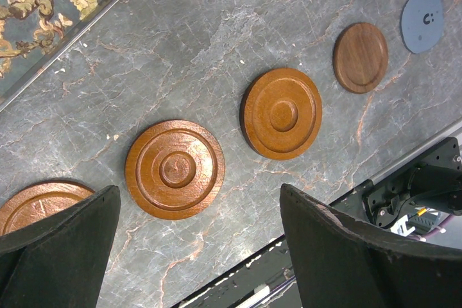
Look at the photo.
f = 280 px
If a crop mistakenly cut the part of the grey-blue coaster at pixel x=419, y=17 out of the photo, which half was removed, left or right?
Right
If the hand sits mid-frame, which side of it, right or left, has more room to spare because of the grey-blue coaster at pixel x=419, y=17?
Left
